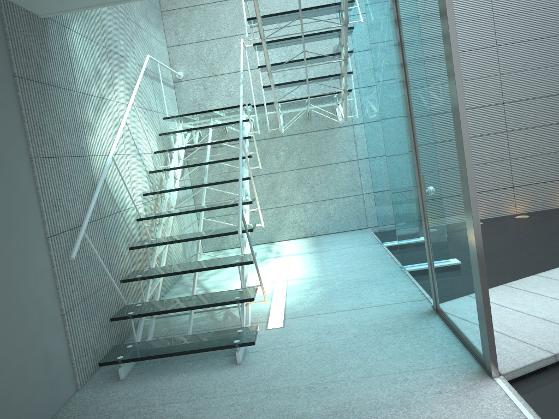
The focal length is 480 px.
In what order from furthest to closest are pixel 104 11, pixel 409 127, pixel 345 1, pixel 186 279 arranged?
pixel 186 279, pixel 104 11, pixel 345 1, pixel 409 127

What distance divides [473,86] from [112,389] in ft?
15.2

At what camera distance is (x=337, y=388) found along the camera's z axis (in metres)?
2.10

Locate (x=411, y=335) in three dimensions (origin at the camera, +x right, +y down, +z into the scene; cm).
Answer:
(69, 75, 252)

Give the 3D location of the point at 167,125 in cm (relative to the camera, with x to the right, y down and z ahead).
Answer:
(-117, -71, 506)

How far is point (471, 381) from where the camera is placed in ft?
6.51

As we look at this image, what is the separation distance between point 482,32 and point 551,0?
31.1 inches

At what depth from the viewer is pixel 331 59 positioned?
14.2 ft

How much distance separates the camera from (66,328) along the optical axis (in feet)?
8.12

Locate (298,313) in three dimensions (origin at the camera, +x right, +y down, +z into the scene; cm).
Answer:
(13, 78, 313)

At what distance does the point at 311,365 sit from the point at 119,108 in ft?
7.99

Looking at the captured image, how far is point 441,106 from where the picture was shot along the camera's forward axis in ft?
6.97

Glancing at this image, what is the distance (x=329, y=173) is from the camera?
5.61 meters

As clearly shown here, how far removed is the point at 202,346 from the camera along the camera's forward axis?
2.53 m

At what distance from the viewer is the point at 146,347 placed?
2.65 metres

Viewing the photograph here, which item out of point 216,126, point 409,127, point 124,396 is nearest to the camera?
point 124,396

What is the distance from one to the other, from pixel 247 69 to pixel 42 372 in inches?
160

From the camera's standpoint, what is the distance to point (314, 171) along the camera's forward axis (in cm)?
561

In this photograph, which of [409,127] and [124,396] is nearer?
[124,396]

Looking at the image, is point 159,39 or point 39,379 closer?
point 39,379

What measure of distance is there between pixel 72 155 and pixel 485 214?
14.4ft

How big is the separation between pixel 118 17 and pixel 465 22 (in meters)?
3.59

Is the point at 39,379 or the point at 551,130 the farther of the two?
the point at 551,130
